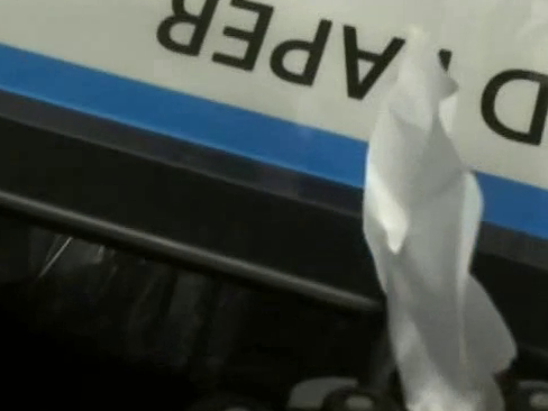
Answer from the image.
Query: Give me the depth of pixel <120, 188>. (Unit: m) Reply in plain English.
Result: Along the camera's viewing axis, pixel <120, 188> is 0.181 m out.
Query: Give me the depth of pixel <157, 299>. (Unit: m) Reply in plain English.
Result: Along the camera's viewing axis, pixel <157, 299> is 0.552 m out.
Query: Give me the depth of pixel <64, 272>. (Unit: m) Reply in plain English.
Result: Along the camera's viewing axis, pixel <64, 272> is 0.467 m out.
Query: Give me the depth of pixel <405, 220>. (Unit: m) Reply in plain English.
Result: Along the camera's viewing axis, pixel <405, 220> is 0.157 m out.
